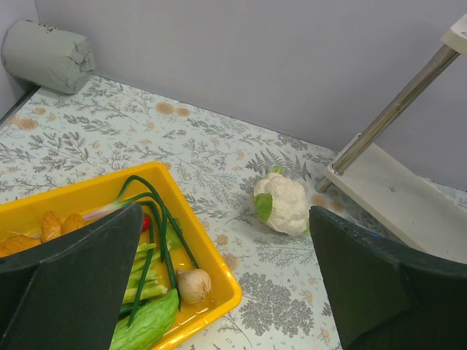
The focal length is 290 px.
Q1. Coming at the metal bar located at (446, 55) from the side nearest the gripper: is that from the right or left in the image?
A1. Left.

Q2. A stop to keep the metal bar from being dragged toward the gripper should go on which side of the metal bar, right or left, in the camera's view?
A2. Left.

